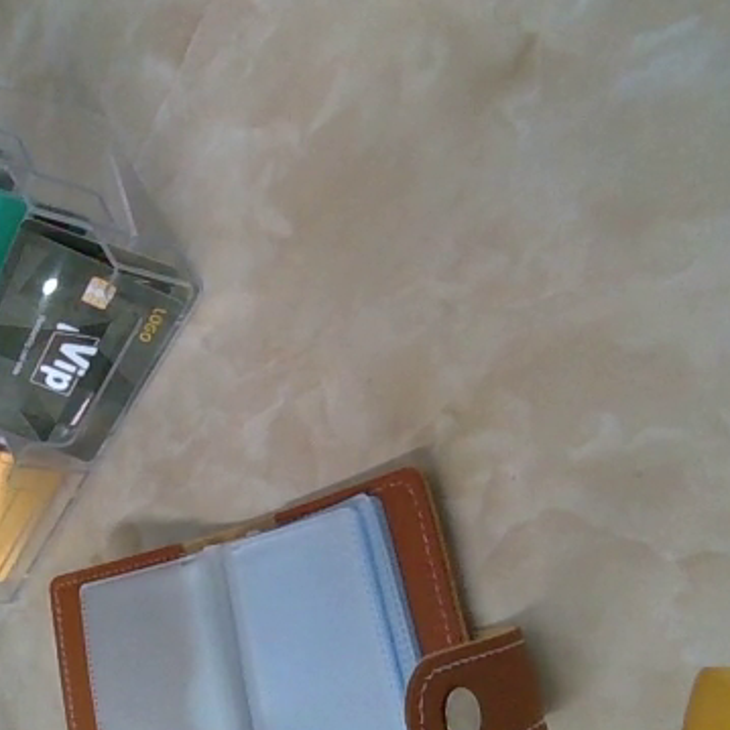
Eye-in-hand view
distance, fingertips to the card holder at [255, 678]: 0.142 m
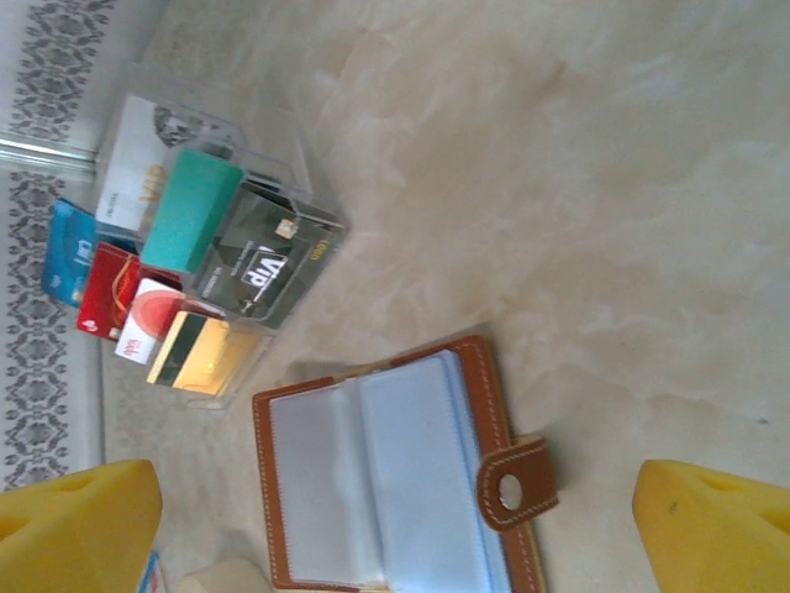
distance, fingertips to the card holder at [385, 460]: 0.131 m
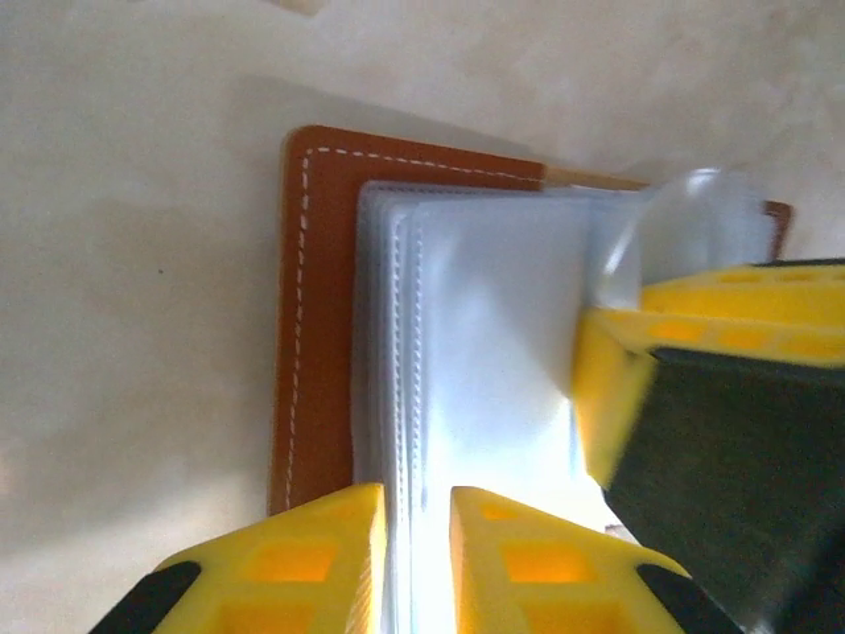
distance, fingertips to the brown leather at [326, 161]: 0.065 m
